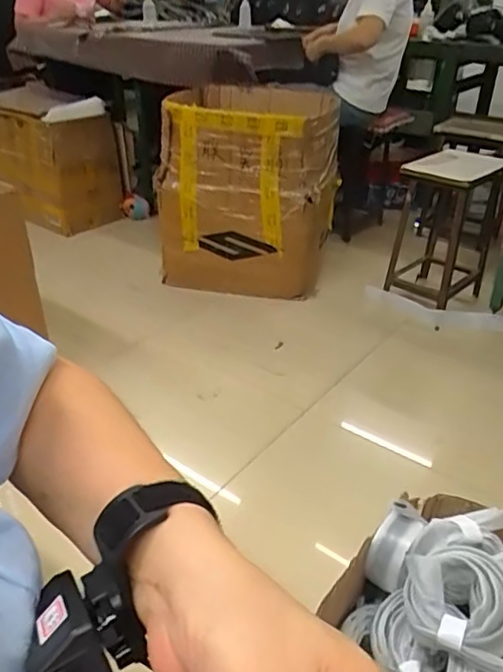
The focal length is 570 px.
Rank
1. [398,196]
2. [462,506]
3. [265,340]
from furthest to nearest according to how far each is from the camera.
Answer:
1. [398,196]
2. [265,340]
3. [462,506]

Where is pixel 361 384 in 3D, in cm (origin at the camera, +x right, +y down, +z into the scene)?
(31.6, 13.9, 162.9)

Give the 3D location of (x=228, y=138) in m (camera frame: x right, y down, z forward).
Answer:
(-0.064, -0.546, 1.610)

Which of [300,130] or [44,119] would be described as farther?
[44,119]

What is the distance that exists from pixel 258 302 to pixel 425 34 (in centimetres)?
102.8

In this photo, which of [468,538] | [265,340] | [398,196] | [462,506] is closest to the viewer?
[468,538]

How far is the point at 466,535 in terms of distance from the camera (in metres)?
0.71

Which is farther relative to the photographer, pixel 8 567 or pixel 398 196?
pixel 398 196

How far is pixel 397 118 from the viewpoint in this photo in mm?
1947

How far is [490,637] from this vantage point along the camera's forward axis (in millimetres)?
580

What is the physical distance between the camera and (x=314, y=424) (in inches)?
64.29

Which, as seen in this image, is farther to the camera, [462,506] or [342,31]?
[342,31]

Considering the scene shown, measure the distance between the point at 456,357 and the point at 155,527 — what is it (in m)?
1.52

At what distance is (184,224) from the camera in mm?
1775

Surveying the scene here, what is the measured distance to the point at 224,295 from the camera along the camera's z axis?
182.8 cm

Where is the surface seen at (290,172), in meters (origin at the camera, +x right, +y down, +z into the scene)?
(0.110, -0.458, 1.632)

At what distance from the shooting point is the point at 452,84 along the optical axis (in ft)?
6.84

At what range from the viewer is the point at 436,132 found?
2.10 m

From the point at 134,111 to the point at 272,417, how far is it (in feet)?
4.64

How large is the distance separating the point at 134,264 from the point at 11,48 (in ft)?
3.44

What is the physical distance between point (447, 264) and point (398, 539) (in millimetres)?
1311

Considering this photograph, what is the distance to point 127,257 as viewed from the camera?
2051 millimetres

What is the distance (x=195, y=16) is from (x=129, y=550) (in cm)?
241.5
